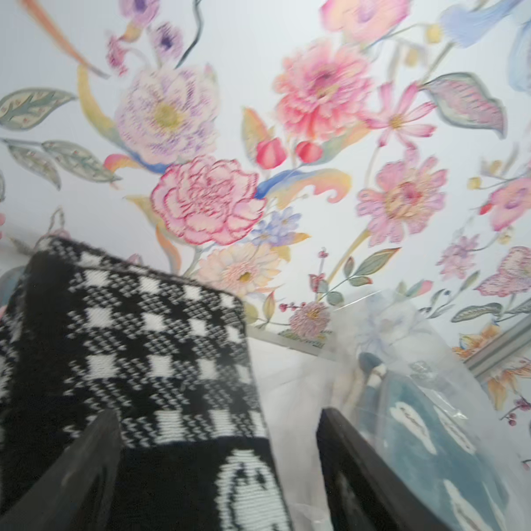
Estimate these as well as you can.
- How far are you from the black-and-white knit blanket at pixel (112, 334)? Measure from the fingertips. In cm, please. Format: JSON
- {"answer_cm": 14.3}
